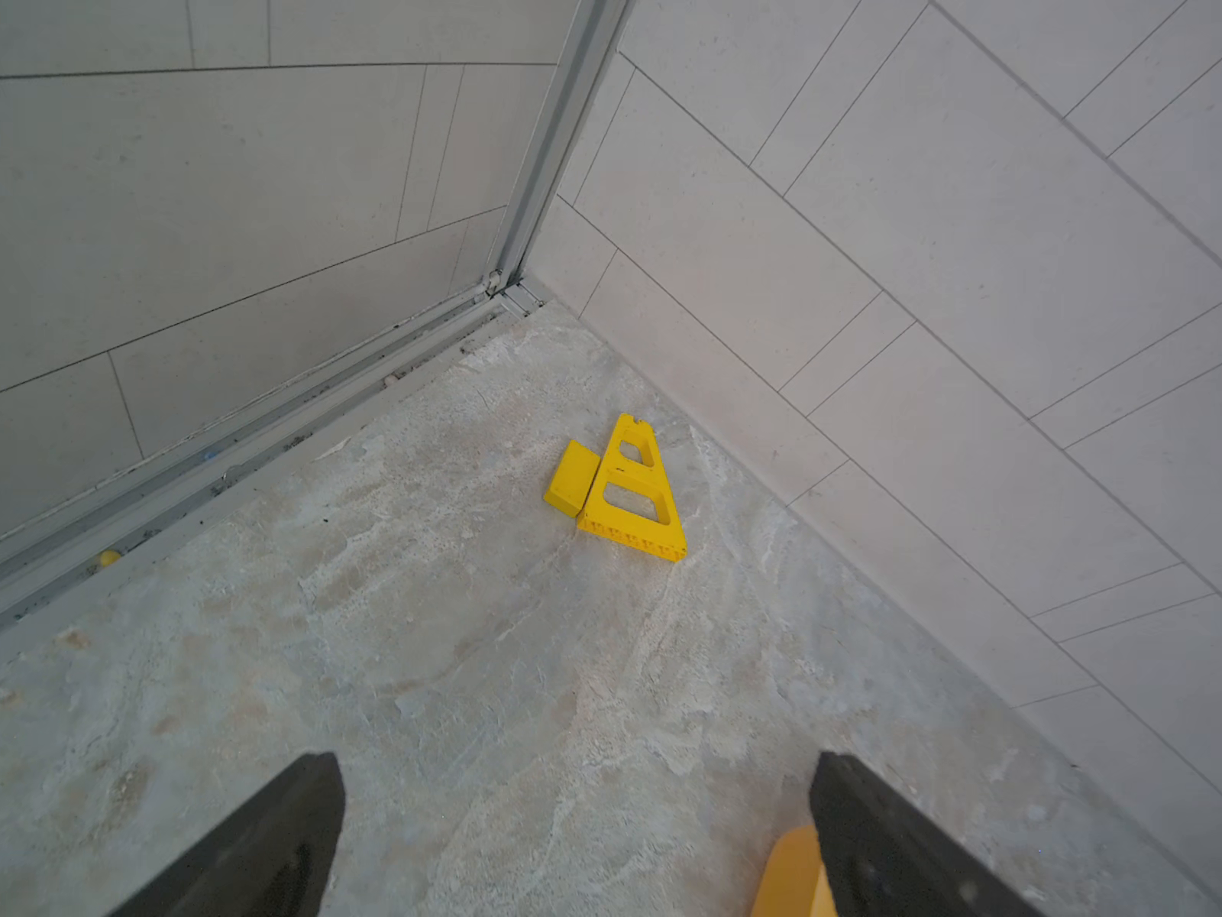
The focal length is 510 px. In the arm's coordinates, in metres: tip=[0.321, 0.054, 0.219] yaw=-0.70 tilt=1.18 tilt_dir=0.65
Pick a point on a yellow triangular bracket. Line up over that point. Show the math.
Yellow triangular bracket: pixel (657, 536)
Going straight down, the gripper lands at: (378, 851)
Gap right in the image ≈ 0.167 m
Gap up in the image ≈ 0.197 m
Image right, in the arm's axes = (cos(yaw), sin(yaw)) = (cos(-0.70), sin(-0.70)) = (0.765, -0.644)
Image up, in the arm's axes = (-sin(yaw), cos(yaw)) = (0.644, 0.765)
Move = gap right × image right + gap up × image up = 0.167 × (0.765, -0.644) + 0.197 × (0.644, 0.765) = (0.255, 0.043) m
New position = tip + move = (0.321, 0.054) + (0.255, 0.043) = (0.576, 0.097) m
Length of the move = √(0.255² + 0.043²) = 0.259 m
Lined up to begin with (within 0.02 m)? 0.259 ≥ 0.02, so no
